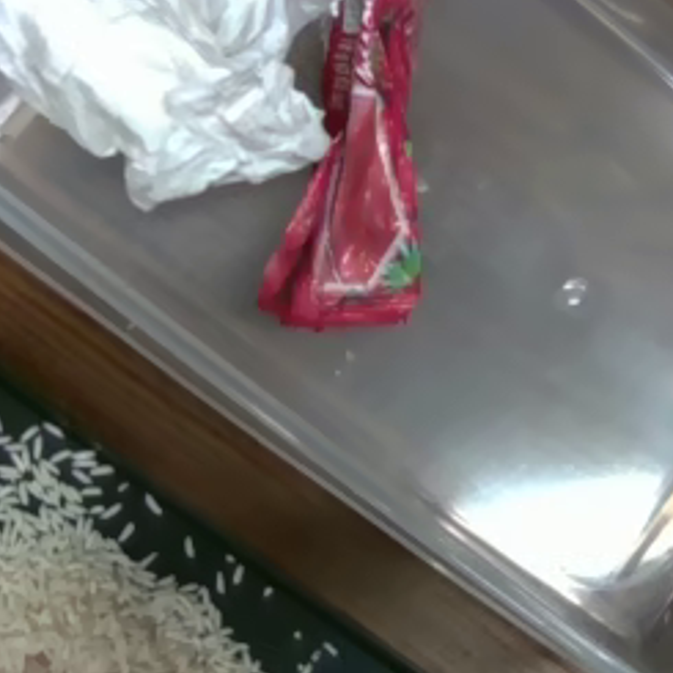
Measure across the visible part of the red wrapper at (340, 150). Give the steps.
Actual size ~ 8.9 cm
Edges: (340, 6), (340, 328)
Size in pixels = 328 - 6 = 322 px
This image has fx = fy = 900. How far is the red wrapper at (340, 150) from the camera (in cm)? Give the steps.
Distance = focal length * actual size / size in pixels = 900 * 8.9 / 322 = 24.9 cm
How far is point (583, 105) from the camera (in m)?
0.30
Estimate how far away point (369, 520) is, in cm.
28.1
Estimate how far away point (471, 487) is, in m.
0.28
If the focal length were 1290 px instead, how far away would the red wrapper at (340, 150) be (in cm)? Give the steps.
Distance = focal length * actual size / size in pixels = 1290 * 8.9 / 322 = 35.7 cm
